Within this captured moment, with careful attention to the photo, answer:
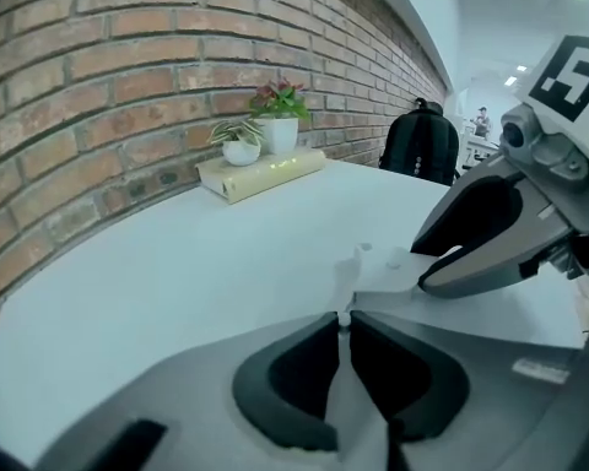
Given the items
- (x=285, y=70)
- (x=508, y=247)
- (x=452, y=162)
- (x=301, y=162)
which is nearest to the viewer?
(x=508, y=247)

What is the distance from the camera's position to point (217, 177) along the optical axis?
280 mm

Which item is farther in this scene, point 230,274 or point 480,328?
point 230,274

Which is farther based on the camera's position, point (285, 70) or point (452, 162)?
point (452, 162)

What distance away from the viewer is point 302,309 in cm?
13.7

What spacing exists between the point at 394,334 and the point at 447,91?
3422 mm

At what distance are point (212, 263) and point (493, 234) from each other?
0.23 metres

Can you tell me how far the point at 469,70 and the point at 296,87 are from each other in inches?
139.24

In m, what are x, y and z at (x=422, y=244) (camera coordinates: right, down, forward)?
(0.106, 0.009, 0.131)

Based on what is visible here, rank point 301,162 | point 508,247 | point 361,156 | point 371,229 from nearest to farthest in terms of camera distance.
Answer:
1. point 508,247
2. point 371,229
3. point 301,162
4. point 361,156

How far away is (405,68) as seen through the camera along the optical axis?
73.2 cm

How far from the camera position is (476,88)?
1.70m

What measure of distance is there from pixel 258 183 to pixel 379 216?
0.642 ft

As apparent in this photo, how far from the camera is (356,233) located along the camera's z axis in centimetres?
20.1

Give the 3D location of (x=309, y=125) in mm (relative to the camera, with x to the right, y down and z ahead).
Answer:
(35, -330, 506)

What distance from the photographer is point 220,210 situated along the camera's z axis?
0.910 feet

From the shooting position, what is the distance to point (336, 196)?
279mm

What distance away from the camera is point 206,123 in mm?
334

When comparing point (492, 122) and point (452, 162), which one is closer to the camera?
point (452, 162)

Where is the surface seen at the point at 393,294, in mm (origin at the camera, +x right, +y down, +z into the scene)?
(70, 45, 118)

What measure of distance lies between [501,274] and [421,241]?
72mm

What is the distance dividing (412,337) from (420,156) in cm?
80.7

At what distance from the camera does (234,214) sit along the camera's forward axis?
263 mm
